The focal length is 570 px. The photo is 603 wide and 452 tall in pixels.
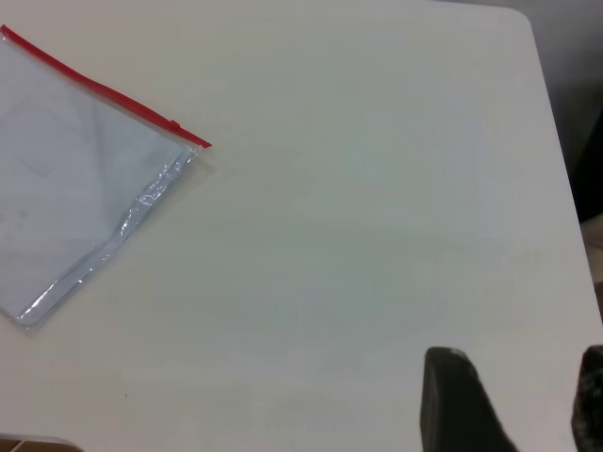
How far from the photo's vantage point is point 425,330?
49.9 cm

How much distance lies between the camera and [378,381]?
1.555ft

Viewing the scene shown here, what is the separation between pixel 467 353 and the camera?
1.605 feet

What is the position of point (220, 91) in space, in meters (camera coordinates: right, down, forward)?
(-0.084, -0.153, 0.629)

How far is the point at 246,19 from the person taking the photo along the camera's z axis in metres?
0.691

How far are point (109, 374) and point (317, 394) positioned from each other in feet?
0.555

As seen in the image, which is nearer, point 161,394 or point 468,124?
point 161,394

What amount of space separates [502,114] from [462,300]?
23.4cm

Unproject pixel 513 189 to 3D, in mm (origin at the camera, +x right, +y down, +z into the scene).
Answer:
(217, -41, 577)

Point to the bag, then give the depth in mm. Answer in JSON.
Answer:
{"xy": [76, 188], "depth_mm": 557}

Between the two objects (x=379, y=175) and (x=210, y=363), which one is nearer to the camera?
(x=210, y=363)

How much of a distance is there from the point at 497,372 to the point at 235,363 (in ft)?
0.717

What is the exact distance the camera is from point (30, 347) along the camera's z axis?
47.9 centimetres

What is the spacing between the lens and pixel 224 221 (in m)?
0.547

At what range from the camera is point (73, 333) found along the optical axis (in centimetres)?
48.6

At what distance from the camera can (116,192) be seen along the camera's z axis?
557 mm

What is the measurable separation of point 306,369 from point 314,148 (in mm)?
234

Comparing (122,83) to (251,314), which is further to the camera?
(122,83)
